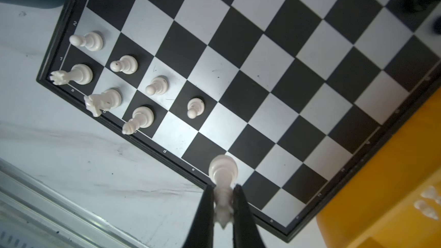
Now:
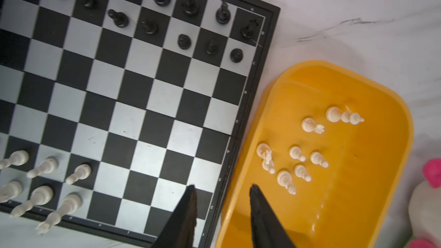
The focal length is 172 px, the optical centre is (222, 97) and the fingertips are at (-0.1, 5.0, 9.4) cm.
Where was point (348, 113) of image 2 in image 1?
out of view
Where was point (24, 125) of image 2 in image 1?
[141, 25]
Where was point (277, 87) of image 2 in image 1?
out of view
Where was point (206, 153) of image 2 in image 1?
[341, 135]
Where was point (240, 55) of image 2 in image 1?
out of view
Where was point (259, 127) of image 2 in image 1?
out of view
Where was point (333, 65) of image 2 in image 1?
out of view
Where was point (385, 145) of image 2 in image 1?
out of view
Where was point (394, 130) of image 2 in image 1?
out of view
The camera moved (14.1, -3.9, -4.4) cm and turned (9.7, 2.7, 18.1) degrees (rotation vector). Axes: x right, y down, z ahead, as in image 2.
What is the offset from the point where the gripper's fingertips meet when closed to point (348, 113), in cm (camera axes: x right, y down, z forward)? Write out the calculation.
Match in image 1: out of view, so can't triangulate
Depth by eye: about 21.2 cm
Right of the camera: about 15.7 cm
Down from the camera: about 1.9 cm
From the fingertips = (right, down, depth) - fingertips = (15.7, 1.9, 21.2) - (-0.1, 5.0, 9.4) = (15.8, -3.1, 11.8) cm
Between the fingers? no
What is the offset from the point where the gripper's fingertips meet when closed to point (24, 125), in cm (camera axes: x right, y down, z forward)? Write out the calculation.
Match in image 1: (141, 25)
Lens distortion: small
Corrected for the turn = (141, 25) rotated by (-9.7, -2.7, -18.1) degrees = (121, 84)
Shift in x = 121 - 24 = 97 px
Pixels from centre = 121 - 222 = -101 px
Depth = (focal length * move right - pixels from centre * move ahead) / shift = (172 * 14.1 - (-101) * (-4.4)) / 97 = (2425.2 - 444.4) / 97 = 1980.8 / 97 = 20.4 cm
Right of the camera = (x - centre x) * depth / focal length = (24 - 222) * 20.4 / 172 = -23.5 cm
Down from the camera = (y - centre y) * depth / focal length = (125 - 97) * 20.4 / 172 = 3.3 cm
From the fingertips = (right, down, depth) - fingertips = (-23.5, 3.3, 20.4) - (-0.1, 5.0, 9.4) = (-23.4, -1.7, 11.0) cm
Between the fingers? no
